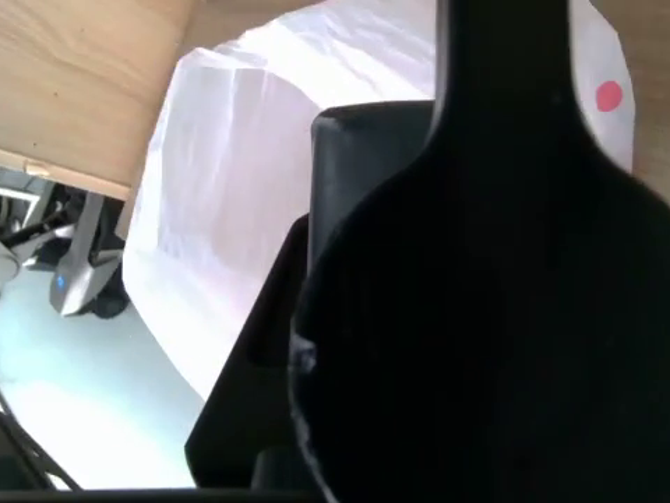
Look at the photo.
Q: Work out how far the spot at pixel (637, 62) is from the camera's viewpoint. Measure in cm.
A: approx. 29.6 centimeters
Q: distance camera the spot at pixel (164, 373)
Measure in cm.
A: approx. 160.7 centimeters
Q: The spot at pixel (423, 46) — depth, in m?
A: approx. 0.234 meters
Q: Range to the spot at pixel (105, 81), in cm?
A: approx. 57.0 centimeters
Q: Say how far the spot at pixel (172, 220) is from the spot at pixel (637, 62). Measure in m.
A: approx. 0.325 meters
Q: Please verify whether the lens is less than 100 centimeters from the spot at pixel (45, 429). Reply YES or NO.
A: NO
